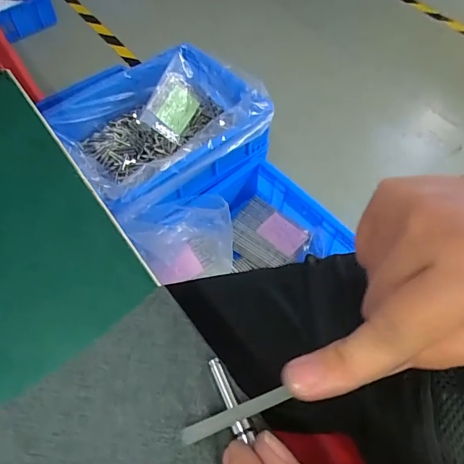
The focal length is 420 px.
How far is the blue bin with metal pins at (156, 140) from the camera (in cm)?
88.3
